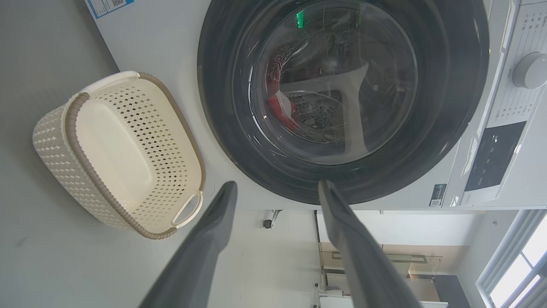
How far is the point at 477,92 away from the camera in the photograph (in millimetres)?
304

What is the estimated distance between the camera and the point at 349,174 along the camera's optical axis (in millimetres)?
450

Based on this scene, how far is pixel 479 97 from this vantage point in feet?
1.010

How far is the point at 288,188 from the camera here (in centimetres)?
47.7

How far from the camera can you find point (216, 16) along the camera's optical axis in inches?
12.35

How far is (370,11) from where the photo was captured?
322 mm

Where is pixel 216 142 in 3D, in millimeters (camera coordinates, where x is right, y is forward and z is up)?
(-131, 466, 46)

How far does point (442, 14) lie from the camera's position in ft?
0.896

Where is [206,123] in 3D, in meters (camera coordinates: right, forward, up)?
(-0.147, 0.446, 0.086)

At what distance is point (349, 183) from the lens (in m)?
0.452

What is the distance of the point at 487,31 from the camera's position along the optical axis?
0.263 m
